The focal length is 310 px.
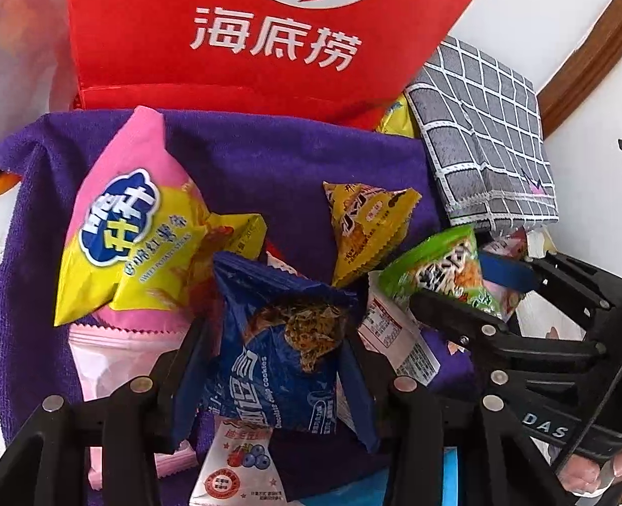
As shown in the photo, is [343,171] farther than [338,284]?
Yes

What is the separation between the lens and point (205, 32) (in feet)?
0.402

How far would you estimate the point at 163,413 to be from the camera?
0.212 feet

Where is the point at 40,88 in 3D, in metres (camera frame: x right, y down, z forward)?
(-0.160, -0.101, 0.112)

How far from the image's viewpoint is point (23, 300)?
3.54 inches

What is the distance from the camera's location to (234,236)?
0.138 metres

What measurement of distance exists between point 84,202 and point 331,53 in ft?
0.504

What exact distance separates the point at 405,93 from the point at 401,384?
0.805ft

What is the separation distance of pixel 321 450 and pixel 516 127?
1.454 feet

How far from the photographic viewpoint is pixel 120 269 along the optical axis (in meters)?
0.092

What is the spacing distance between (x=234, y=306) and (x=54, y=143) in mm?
137

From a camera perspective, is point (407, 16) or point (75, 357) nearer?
point (75, 357)

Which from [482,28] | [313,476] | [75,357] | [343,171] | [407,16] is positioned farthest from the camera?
[482,28]

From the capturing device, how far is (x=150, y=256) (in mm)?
94

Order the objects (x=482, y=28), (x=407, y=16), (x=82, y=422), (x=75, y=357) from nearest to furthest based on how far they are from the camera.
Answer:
(x=82, y=422) < (x=75, y=357) < (x=407, y=16) < (x=482, y=28)

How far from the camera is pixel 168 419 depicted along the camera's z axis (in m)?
0.063

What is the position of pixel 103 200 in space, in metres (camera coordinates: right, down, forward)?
(-0.075, -0.019, 0.093)

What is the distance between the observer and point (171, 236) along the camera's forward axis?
96mm

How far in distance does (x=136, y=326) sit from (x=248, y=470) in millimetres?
71

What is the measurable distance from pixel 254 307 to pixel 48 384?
105mm

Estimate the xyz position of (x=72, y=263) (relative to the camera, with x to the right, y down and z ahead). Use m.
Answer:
(-0.090, 0.004, 0.091)

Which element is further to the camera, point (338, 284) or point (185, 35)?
point (338, 284)

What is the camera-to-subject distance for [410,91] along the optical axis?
0.232 metres
